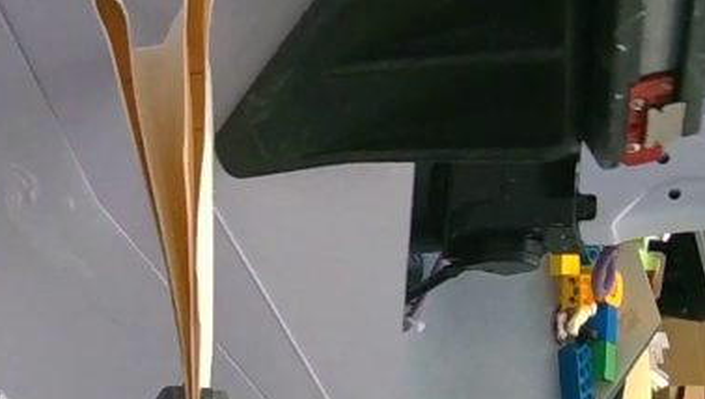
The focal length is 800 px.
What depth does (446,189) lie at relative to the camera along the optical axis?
487 mm

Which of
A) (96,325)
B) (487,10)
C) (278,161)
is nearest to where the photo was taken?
(487,10)

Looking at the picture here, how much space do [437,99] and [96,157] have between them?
8.4 cm

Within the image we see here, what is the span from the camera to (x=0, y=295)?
0.718 ft

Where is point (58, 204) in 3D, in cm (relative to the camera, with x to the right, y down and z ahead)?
(-7.8, 0.1, 20.6)

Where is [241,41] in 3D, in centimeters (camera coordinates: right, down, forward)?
(-2.6, -3.5, 18.4)

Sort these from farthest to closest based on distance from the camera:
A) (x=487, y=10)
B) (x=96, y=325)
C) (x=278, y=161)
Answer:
(x=96, y=325) > (x=278, y=161) > (x=487, y=10)

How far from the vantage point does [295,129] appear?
0.622 feet

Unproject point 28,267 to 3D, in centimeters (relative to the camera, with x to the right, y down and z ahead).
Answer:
(-9.1, 1.8, 21.5)

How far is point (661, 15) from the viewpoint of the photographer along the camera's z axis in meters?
0.159

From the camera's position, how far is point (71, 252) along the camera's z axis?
0.214 meters

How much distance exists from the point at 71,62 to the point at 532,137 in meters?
0.105

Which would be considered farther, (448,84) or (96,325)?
(96,325)

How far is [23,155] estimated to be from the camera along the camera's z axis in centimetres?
19.8

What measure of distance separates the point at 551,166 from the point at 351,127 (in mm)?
275

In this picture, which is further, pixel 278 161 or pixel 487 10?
pixel 278 161

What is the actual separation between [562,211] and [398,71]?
0.888 feet

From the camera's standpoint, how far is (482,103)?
18.4cm

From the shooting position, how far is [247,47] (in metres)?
0.185

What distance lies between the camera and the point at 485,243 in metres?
0.460

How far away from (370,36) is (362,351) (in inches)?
3.72

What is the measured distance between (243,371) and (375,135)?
7.8 cm
